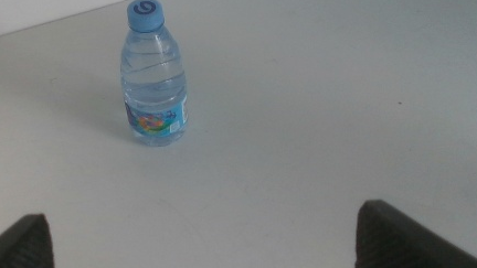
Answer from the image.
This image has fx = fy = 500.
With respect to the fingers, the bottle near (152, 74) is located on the left.
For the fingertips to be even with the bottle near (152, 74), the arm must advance 0.341m.
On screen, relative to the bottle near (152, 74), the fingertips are lower.
